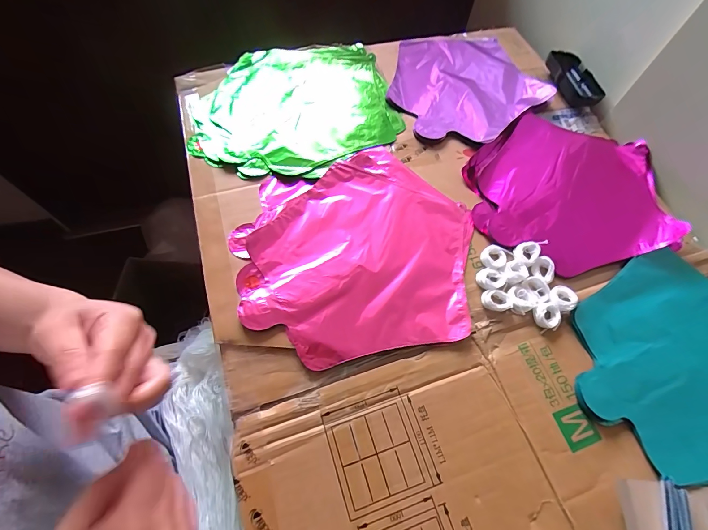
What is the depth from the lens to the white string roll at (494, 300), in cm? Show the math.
Edge pixels: (481, 301), (512, 301)
Actual span parallel to the image plane ≈ 3.3 cm
Span in the image = 512 − 481 = 31 px
Focal length ≈ 340 px
Distance from the camera = focal length × actual span ÷ span in the image = 340 × 3.3 ÷ 31 = 36.2 cm
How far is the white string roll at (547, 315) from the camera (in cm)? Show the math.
Edge pixels: (533, 315), (561, 315)
Actual span parallel to the image plane ≈ 2.8 cm
Span in the image = 561 − 533 = 28 px
Distance from the camera = focal length × actual span ÷ span in the image = 340 × 2.8 ÷ 28 = 34.0 cm
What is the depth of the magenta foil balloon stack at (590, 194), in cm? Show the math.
Edge pixels: (474, 226), (691, 226)
Actual span parallel to the image plane ≈ 27.4 cm
Span in the image = 691 − 474 = 217 px
Distance from the camera = focal length × actual span ÷ span in the image = 340 × 27.4 ÷ 217 = 42.9 cm
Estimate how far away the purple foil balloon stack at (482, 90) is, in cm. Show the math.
Edge pixels: (387, 90), (556, 90)
Actual span parallel to the image plane ≈ 25.6 cm
Span in the image = 556 − 387 = 169 px
Distance from the camera = focal length × actual span ÷ span in the image = 340 × 25.6 ÷ 169 = 51.5 cm
